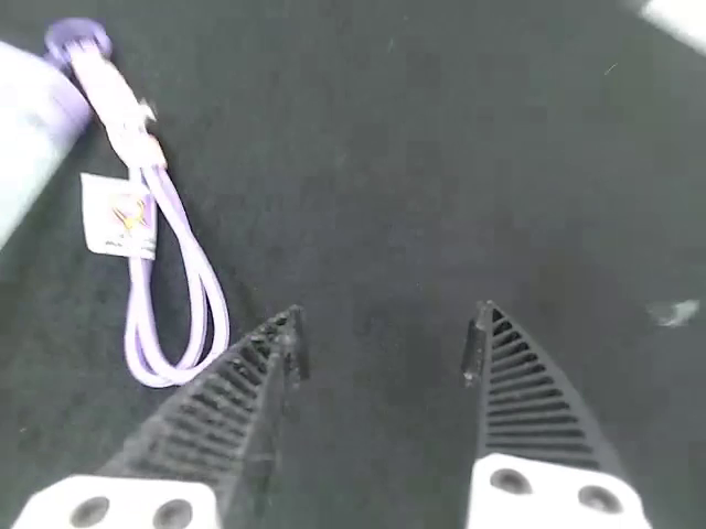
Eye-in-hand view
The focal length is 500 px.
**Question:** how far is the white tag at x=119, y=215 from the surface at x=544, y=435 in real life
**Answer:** 0.170 m

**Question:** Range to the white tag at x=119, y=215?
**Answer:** 0.195 m

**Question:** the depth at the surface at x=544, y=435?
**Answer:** 0.089 m

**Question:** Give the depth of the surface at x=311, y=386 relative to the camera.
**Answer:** 0.207 m

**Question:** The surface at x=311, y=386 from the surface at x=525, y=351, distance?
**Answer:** 0.114 m

